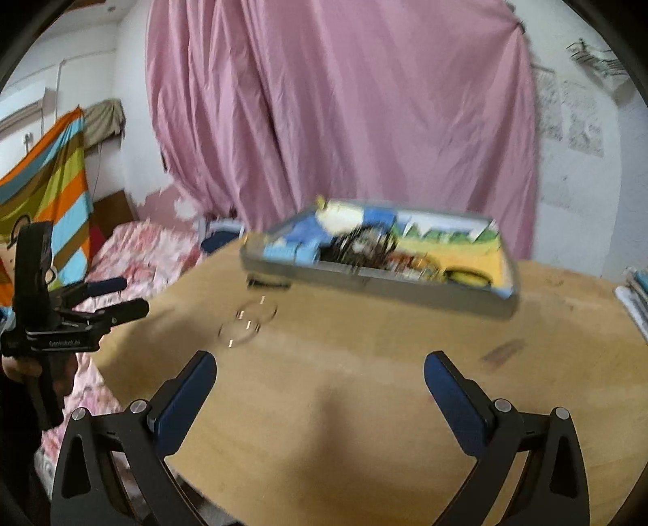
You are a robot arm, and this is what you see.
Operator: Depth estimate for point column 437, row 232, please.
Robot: About 38.4 centimetres.
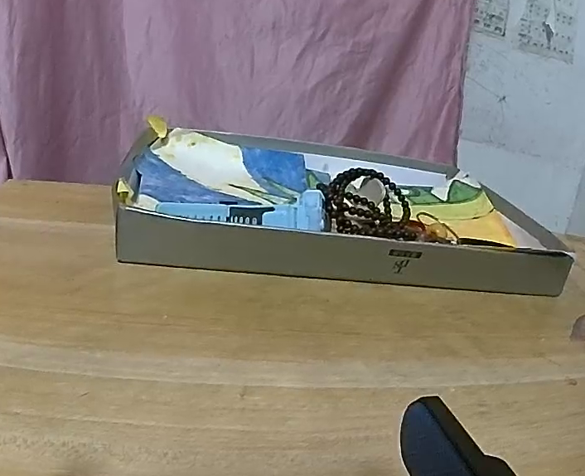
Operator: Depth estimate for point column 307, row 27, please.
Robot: About 87.3 centimetres.
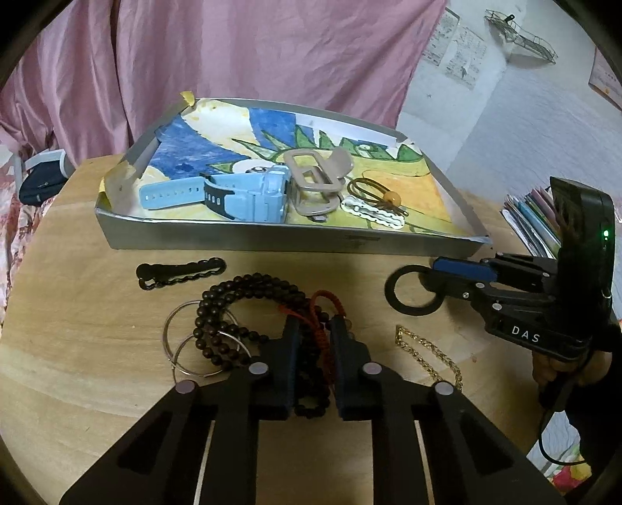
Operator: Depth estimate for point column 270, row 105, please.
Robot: About 27.9 centimetres.
